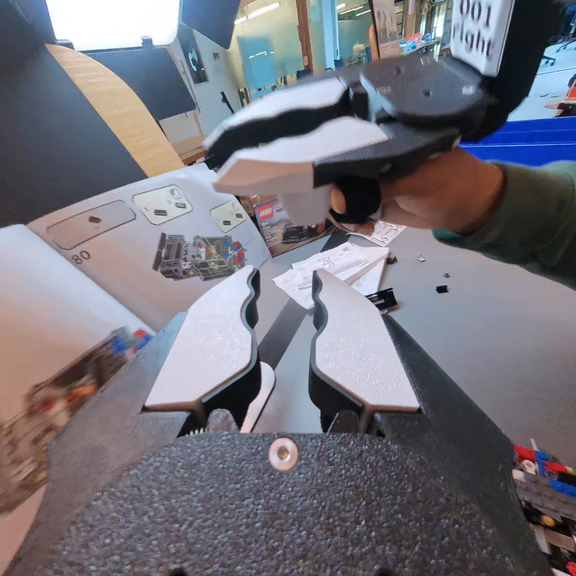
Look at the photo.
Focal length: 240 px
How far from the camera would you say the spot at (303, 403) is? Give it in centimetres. 31.3 centimetres.
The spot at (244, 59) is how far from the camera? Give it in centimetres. Somewhere near 473.2 centimetres.
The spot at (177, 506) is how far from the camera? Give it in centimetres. About 4.2 centimetres from the camera.
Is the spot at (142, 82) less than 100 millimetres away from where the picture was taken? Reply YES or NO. NO
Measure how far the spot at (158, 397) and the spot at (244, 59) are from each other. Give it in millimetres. Best guess: 6538 millimetres.
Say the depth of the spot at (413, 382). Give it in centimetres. The spot at (413, 382) sits about 6.8 centimetres away.
